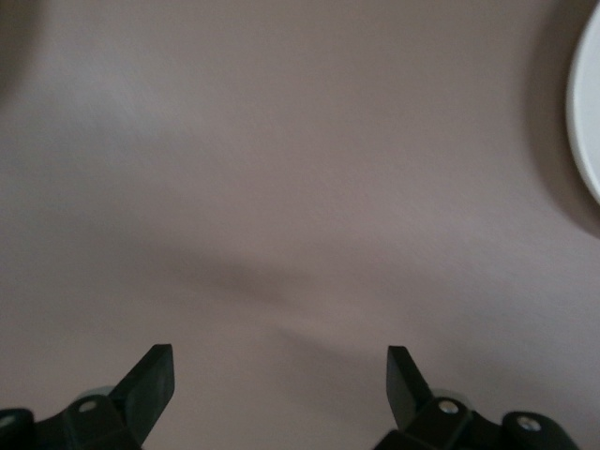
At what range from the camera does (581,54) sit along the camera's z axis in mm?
208

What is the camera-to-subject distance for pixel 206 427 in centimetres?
24.2

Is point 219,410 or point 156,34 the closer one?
point 156,34

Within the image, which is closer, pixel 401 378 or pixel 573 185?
pixel 401 378

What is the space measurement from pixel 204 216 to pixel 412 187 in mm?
132

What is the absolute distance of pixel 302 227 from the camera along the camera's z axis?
23.1 centimetres

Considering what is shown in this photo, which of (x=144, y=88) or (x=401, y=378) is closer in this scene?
(x=401, y=378)

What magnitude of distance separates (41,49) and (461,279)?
0.297 metres

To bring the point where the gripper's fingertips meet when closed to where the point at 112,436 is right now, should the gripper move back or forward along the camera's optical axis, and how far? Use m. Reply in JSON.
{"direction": "back", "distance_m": 0.079}

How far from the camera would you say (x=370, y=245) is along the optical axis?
0.233 m

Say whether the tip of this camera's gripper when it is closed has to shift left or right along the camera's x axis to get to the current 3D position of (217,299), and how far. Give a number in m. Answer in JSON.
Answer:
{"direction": "left", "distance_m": 0.045}

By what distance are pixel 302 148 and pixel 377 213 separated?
6.2 cm

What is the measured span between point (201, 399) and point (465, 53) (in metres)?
0.279

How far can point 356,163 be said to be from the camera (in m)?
0.228

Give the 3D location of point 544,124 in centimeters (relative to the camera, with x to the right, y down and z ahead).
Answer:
(15.3, -6.7, 22.8)

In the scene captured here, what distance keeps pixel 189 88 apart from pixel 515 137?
20.6cm

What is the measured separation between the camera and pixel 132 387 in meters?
0.116

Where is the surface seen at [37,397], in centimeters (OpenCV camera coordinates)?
(-17.4, 11.1, 23.6)

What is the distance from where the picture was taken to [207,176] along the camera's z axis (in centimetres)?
22.6

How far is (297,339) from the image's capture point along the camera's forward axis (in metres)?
0.238

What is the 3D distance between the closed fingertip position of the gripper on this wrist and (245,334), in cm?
7.7

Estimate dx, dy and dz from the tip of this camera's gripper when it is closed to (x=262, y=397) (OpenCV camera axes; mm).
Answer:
(-17, 50, 76)

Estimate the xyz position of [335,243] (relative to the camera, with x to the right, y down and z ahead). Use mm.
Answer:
(20, 9, 232)

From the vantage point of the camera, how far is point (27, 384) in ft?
0.771

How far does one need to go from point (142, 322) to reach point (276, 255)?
0.097 meters
